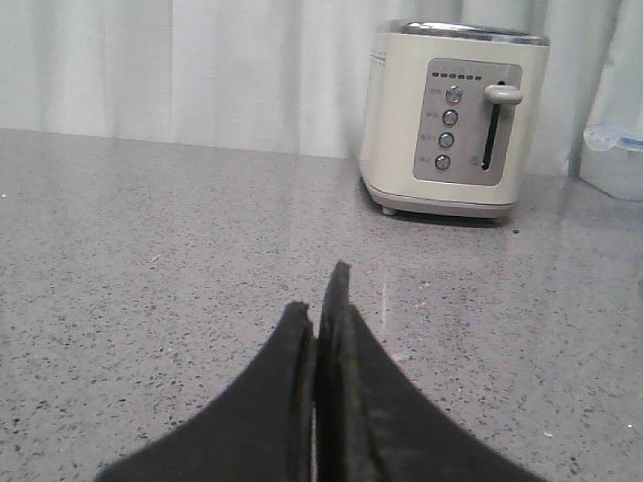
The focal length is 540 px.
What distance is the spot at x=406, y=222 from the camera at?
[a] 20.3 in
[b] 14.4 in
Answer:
[a]
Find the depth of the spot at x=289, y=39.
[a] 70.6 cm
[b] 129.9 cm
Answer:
[a]
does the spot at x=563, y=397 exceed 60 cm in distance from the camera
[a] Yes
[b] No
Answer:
[b]
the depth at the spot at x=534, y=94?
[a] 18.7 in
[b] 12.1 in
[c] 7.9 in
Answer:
[a]
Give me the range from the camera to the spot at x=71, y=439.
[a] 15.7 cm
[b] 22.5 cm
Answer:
[b]
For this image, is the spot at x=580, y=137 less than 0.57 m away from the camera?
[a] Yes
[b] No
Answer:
[b]
